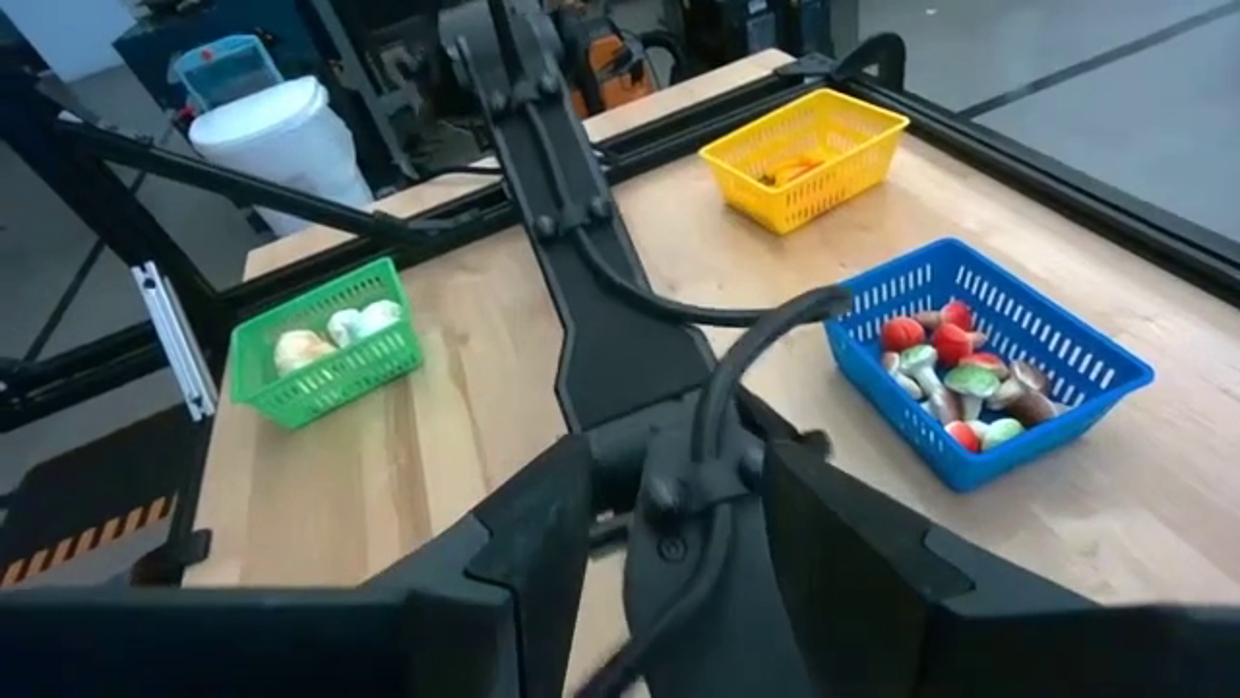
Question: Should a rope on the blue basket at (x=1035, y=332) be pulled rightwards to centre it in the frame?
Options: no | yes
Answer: no

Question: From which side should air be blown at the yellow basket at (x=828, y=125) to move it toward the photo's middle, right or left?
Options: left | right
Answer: right

